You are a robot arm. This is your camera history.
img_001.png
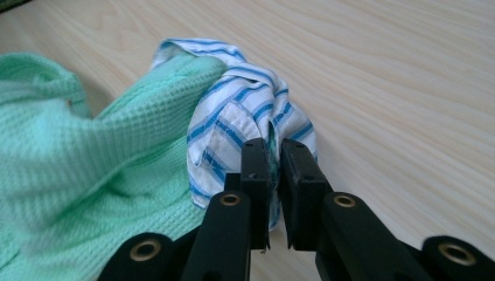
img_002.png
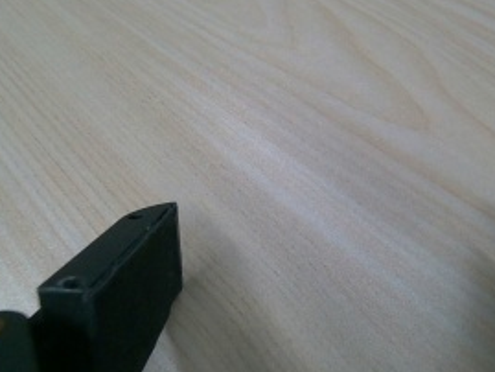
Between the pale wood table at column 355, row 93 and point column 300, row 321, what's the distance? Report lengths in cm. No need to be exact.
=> Approx. 8 centimetres.
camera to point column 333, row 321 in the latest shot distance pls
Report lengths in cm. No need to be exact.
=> Approx. 10 centimetres.
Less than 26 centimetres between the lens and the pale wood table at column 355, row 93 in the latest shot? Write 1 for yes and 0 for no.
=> 1
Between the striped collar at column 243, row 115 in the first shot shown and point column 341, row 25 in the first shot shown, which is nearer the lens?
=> The striped collar at column 243, row 115 in the first shot shown.
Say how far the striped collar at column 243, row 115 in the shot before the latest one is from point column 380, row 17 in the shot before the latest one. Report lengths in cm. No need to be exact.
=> Approx. 17 centimetres.
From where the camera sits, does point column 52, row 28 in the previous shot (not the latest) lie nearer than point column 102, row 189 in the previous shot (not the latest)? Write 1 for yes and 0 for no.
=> 0
